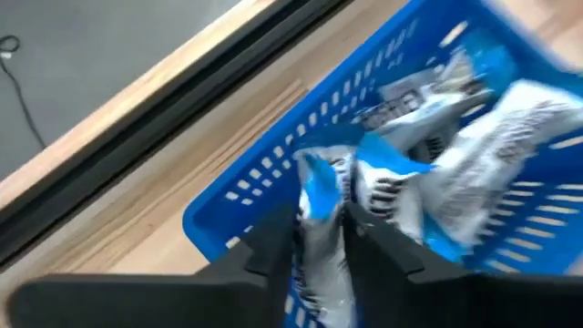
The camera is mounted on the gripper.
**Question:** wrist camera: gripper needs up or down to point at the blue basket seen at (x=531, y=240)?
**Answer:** down

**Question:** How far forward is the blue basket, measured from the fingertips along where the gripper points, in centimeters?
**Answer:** around 0.7 cm

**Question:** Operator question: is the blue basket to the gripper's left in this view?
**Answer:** nope

